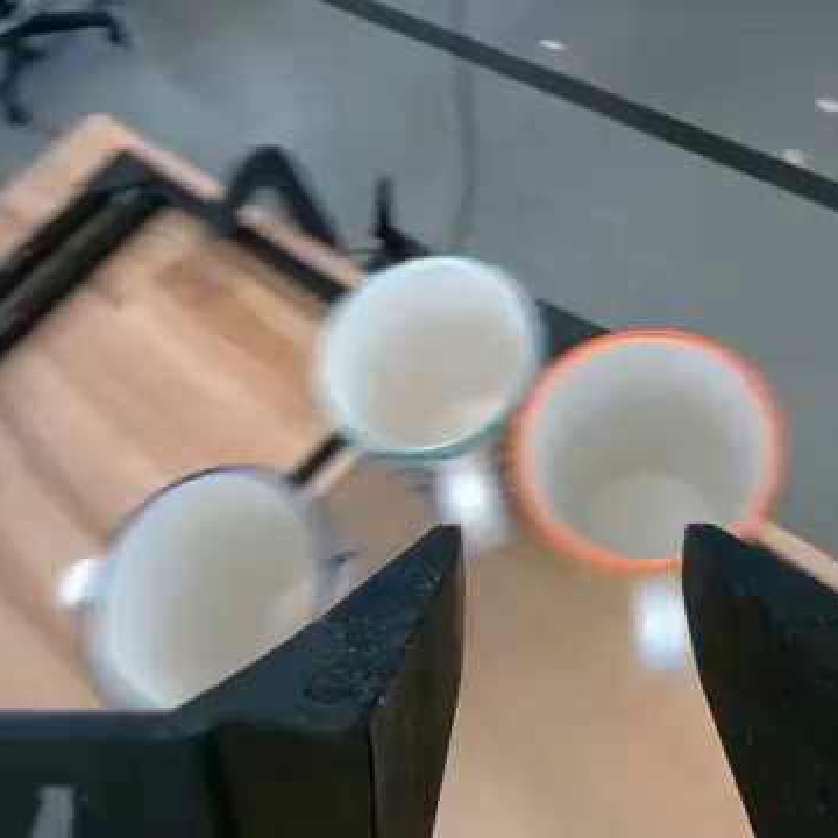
To be level with the orange-rimmed mug at (648, 441), the gripper must still advance 184 mm.
From the look of it, the cup at (431, 336) is 305 mm from the camera.
The side of the gripper that the orange-rimmed mug at (648, 441) is on is the right.
In the left-right direction, the cup at (431, 336) is displaced from the claw by 41 mm to the left.
